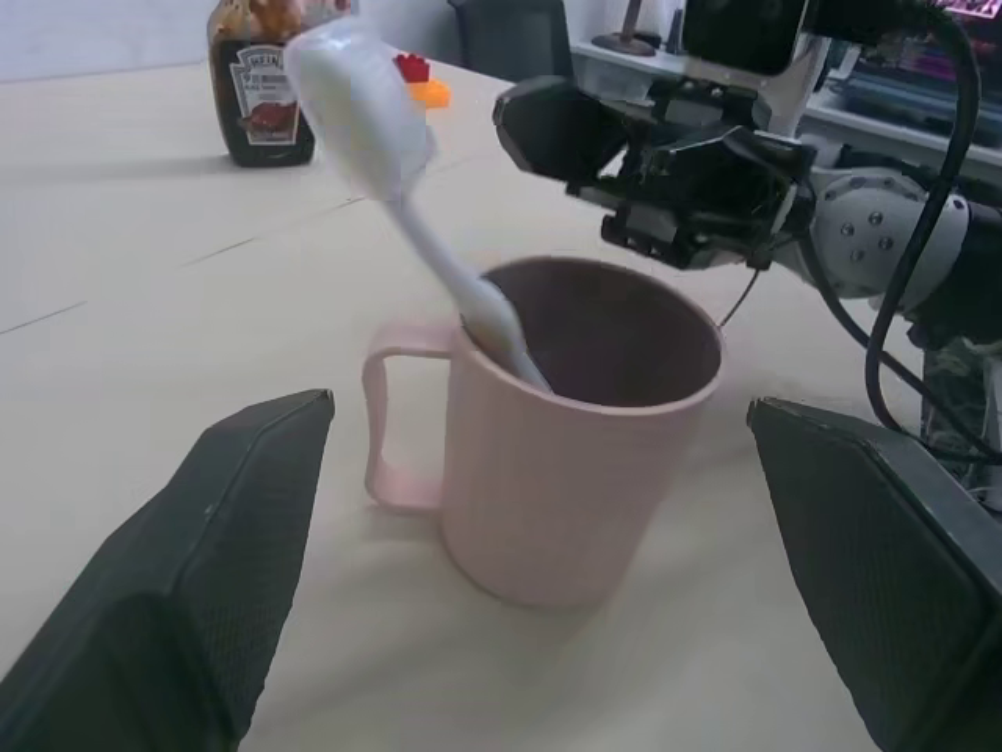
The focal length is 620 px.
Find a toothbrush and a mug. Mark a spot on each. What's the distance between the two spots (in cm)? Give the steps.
Toothbrush: pixel (360, 110), depth ≈ 13.9 cm
Mug: pixel (555, 481), depth ≈ 17.2 cm
Offset in the image plane ≈ 10.1 cm
Depth offset = 17.2 - 13.9 = 3.3 cm
Straight-line distance = sqrt(offset in the image plane^2 + depth offset^2) = sqrt(10.1^2 + 3.3^2) = 10.6 cm
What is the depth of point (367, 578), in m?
0.215
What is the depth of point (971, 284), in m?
0.266
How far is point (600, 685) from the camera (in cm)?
19.7
